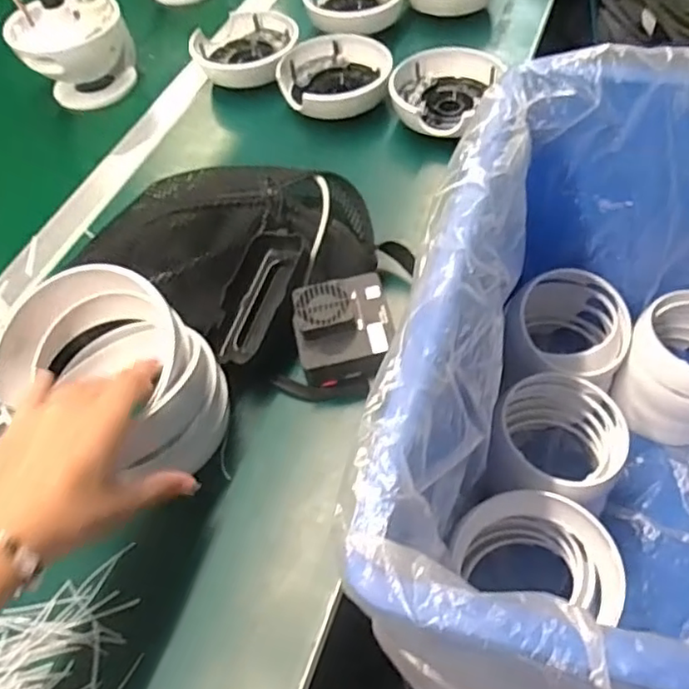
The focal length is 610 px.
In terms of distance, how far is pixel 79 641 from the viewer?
1.213 feet

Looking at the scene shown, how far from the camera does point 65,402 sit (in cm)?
34.1

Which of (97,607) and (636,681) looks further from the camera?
(97,607)

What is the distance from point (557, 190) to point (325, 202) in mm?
209

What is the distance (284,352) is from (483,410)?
0.164 metres

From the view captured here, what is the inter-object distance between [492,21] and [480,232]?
1.816ft

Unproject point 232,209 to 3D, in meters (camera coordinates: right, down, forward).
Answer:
(-0.087, -0.106, 0.500)

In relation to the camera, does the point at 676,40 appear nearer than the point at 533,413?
No

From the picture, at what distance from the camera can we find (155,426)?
36.2 centimetres

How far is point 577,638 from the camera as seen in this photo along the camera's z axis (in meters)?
0.225

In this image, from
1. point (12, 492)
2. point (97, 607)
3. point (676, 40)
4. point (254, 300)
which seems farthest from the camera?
point (676, 40)

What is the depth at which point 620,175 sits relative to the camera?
484 millimetres

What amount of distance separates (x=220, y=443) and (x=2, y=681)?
18.2 cm

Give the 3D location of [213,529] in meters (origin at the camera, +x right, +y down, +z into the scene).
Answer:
(-0.085, 0.122, 0.405)

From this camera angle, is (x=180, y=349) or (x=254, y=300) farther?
(x=254, y=300)

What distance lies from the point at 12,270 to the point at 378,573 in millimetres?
485

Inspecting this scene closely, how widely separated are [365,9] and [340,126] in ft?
0.696

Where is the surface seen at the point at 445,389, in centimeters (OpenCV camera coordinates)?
(5.3, 2.3, 31.1)

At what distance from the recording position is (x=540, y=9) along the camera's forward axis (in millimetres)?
789

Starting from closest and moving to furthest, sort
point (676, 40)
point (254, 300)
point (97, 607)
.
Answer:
point (97, 607) < point (254, 300) < point (676, 40)

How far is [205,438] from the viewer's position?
1.360 ft

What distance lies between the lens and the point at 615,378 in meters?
0.575

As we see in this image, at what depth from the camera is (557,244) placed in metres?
0.563
